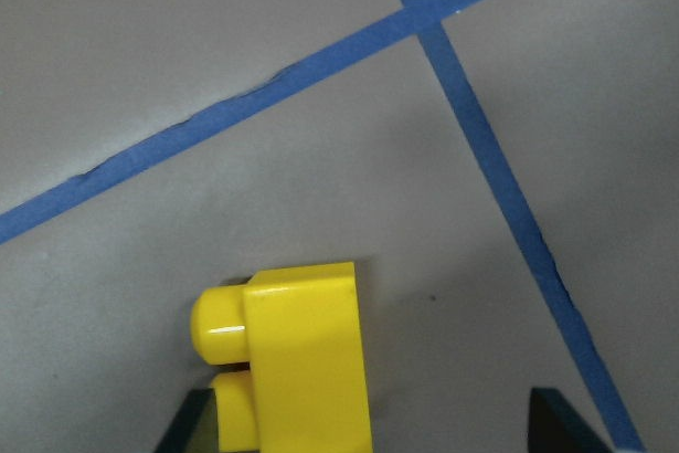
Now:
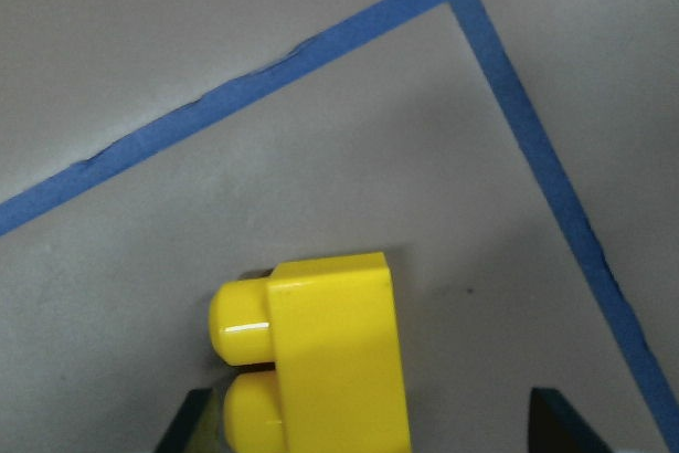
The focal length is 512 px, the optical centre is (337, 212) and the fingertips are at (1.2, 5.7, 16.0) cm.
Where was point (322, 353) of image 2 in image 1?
[293, 353]
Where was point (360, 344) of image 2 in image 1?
[327, 345]
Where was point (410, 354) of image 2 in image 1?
[376, 356]
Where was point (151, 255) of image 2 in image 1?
[140, 263]
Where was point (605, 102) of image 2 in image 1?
[558, 126]
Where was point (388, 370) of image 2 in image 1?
[352, 369]
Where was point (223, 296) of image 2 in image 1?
[204, 301]
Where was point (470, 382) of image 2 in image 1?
[433, 383]
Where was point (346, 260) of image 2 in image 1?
[318, 268]
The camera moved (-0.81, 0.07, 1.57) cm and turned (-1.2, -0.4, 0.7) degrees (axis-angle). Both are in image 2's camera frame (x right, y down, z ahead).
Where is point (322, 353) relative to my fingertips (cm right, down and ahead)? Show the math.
In image 1: (293, 353)
Lens distortion: small
With the camera's turn undone = (293, 353) rotated by (1.2, 0.4, -0.7) degrees = (298, 342)
Shift in x = 298 - 322 = -24 px
Pixels from centre = 298 - 337 = -39 px
Depth = (focal length × move right - pixels from centre × move ahead) / shift = (512 × (-0.81) - (-39) × 1.57) / (-24) = (-414.72 - (-61.23)) / (-24) = -353.49 / (-24) = 14.7 cm
Right of the camera = (x - centre x) × depth / focal length = (322 - 337) × 14.7 / 512 = -0.4 cm
Down from the camera = (y - centre y) × depth / focal length = (353 - 212) × 14.7 / 512 = 4.0 cm
Offset = (right, down, depth) - fingertips = (-0.4, 4.0, 14.7) - (1.2, 5.7, 16.0) = (-1.6, -1.7, -1.3) cm
Between the fingers? no
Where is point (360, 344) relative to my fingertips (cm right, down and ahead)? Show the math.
In image 1: (327, 345)
Lens distortion: small
With the camera's turn undone = (327, 345) rotated by (1.2, 0.4, -0.7) degrees = (332, 334)
Shift in x = 332 - 360 = -28 px
Pixels from centre = 332 - 337 = -5 px
Depth = (focal length × move right - pixels from centre × move ahead) / shift = (512 × (-0.81) - (-5) × 1.57) / (-28) = (-414.72 - (-7.85)) / (-28) = -406.87 / (-28) = 14.5 cm
Right of the camera = (x - centre x) × depth / focal length = (360 - 337) × 14.5 / 512 = 0.7 cm
Down from the camera = (y - centre y) × depth / focal length = (344 - 212) × 14.5 / 512 = 3.7 cm
Offset = (right, down, depth) - fingertips = (0.7, 3.7, 14.5) - (1.2, 5.7, 16.0) = (-0.5, -2.0, -1.5) cm
Between the fingers? no
